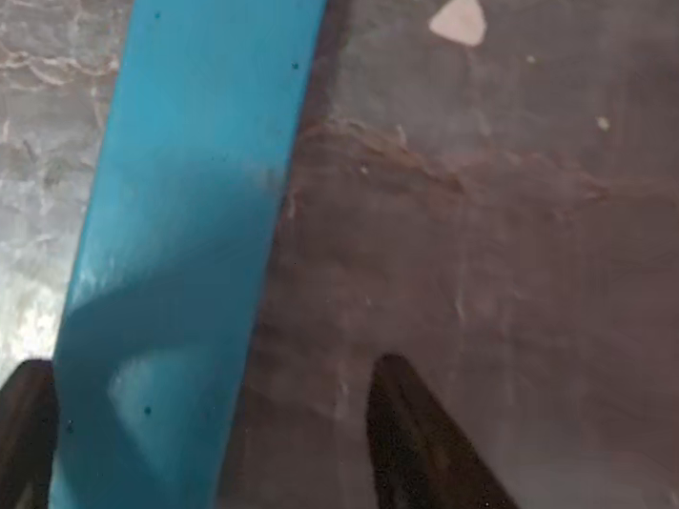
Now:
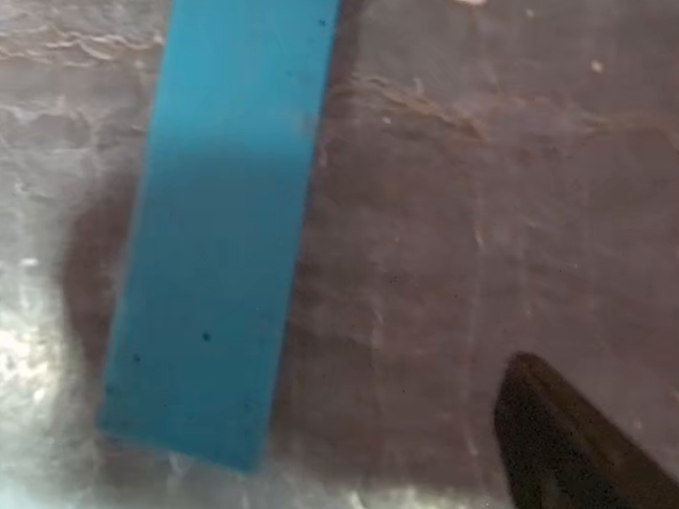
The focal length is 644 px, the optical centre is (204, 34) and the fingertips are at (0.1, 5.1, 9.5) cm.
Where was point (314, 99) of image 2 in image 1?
[282, 147]
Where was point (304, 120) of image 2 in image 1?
[270, 170]
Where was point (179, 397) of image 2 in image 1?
[114, 474]
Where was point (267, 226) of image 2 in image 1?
[224, 283]
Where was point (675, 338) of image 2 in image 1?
[672, 432]
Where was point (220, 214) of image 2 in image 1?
[172, 271]
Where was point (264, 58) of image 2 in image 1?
[229, 99]
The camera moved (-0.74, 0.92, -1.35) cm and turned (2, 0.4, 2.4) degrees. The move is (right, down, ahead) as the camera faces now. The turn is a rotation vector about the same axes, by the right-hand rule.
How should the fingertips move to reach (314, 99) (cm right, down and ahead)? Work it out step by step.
Match in image 1: (282, 147)
Lens distortion: small
Corrected for the turn = (282, 147) rotated by (-2, -0.4, -2.4) degrees = (283, 167)
Parallax in y = 167 − 99 = 68 px
Pixels from centre = 167 − 34 = 133 px
Depth = (focal length × move down − pixels from centre × move ahead) ÷ parallax = (644 × 0.92 − 133 × (-1.35)) ÷ 68 = (592.48 − (-179.55)) ÷ 68 = 772.03 ÷ 68 = 11.4 cm
Right of the camera = (x − centre x) × depth ÷ focal length = (314 − 204) × 11.4 ÷ 644 = 1.9 cm
Down from the camera = (y − centre y) × depth ÷ focal length = (99 − 34) × 11.4 ÷ 644 = 1.2 cm
Offset = (right, down, depth) − fingertips = (1.9, 1.2, 11.4) − (0.1, 5.1, 9.5) = (1.8, -3.9, 1.9) cm
If I closed now, would that point be between the fingertips? no
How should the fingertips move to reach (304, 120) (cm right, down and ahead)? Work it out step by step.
Match in image 1: (270, 170)
Lens distortion: small
Corrected for the turn = (270, 170) rotated by (-2, -0.4, -2.4) degrees = (272, 191)
Parallax in y = 191 − 120 = 71 px
Pixels from centre = 191 − 34 = 157 px
Depth = (focal length × move down − pixels from centre × move ahead) ÷ parallax = (644 × 0.92 − 157 × (-1.35)) ÷ 71 = (592.48 − (-211.95)) ÷ 71 = 804.43 ÷ 71 = 11.3 cm
Right of the camera = (x − centre x) × depth ÷ focal length = (304 − 204) × 11.3 ÷ 644 = 1.8 cm
Down from the camera = (y − centre y) × depth ÷ focal length = (120 − 34) × 11.3 ÷ 644 = 1.5 cm
Offset = (right, down, depth) − fingertips = (1.8, 1.5, 11.3) − (0.1, 5.1, 9.5) = (1.7, -3.6, 1.8) cm
If I closed now, would that point be between the fingertips? no
